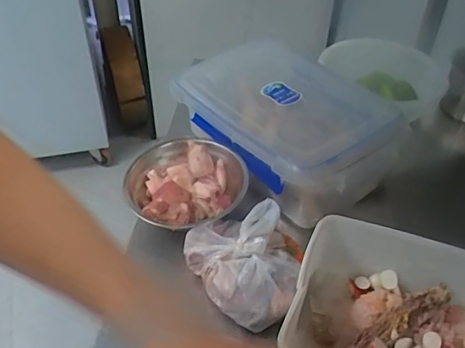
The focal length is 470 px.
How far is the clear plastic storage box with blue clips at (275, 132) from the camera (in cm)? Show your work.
Edges: (221, 53), (373, 190)
True size ≈ 34.6 cm
Size in pixels = √((373 - 221)² + (190 - 53)²) = 205 px
Distance = focal length × true size / size in pixels = 470 × 34.6 / 205 = 79.3 cm
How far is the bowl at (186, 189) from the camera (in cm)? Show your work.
Edges: (123, 183), (248, 183)
True size ≈ 19.3 cm
Size in pixels = 248 - 123 = 125 px
Distance = focal length × true size / size in pixels = 470 × 19.3 / 125 = 72.6 cm
